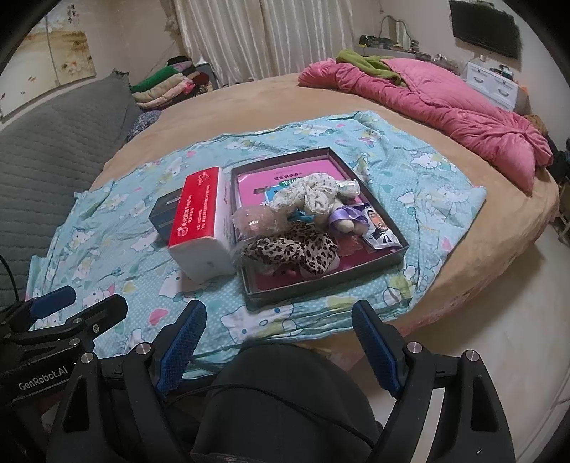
Input: Estimate depth: the red-and-white tissue pack at (203, 221).
Output: 281 mm
Input: Estimate depth: the dark shallow box at (322, 285).
Output: 273 mm
Input: Estimate depth: the purple-ribboned toy at (344, 219).
Output: 262 mm
Input: Estimate depth: the leopard-print scrunchie at (292, 251).
Output: 252 mm
Input: Estimate depth: pixel (340, 78).
Output: 829 mm
Input: Estimate depth: the small packet at (379, 233).
Output: 282 mm
Input: How far from the camera would you say pixel (209, 88) is?
Output: 1881 mm
Input: Tell me the distance from the viewpoint to pixel (283, 99).
Output: 894 mm
